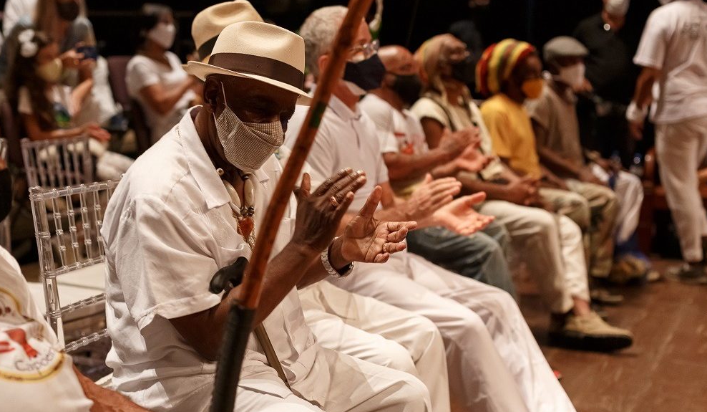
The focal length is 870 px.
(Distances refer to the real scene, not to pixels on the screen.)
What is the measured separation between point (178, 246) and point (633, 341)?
123 inches

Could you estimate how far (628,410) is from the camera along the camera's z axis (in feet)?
11.2

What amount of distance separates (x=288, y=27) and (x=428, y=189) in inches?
160

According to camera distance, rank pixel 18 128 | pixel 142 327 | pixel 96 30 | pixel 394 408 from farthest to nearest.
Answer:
pixel 96 30 > pixel 18 128 > pixel 394 408 > pixel 142 327

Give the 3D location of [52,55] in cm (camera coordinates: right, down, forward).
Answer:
(-156, -78, 453)

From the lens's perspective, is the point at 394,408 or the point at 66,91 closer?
the point at 394,408

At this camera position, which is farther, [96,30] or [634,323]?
[96,30]

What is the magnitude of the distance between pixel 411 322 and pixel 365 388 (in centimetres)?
54

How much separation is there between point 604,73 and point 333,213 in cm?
548

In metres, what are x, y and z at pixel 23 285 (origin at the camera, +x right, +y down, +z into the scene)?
(-0.54, 0.13, 1.44)

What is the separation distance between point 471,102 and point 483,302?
62.4 inches

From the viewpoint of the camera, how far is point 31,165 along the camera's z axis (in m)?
3.75

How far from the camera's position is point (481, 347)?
279 centimetres

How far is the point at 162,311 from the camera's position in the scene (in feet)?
5.59

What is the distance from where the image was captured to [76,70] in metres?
4.82

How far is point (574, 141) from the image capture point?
201 inches

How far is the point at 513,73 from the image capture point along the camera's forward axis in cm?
458

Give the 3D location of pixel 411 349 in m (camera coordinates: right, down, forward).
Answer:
(0.17, 0.42, 2.55)

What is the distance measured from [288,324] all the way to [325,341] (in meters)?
0.30

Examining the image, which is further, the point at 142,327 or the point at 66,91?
the point at 66,91

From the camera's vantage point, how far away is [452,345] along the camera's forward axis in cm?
280

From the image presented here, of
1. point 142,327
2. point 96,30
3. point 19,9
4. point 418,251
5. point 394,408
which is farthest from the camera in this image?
point 96,30

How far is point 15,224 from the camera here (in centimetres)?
441
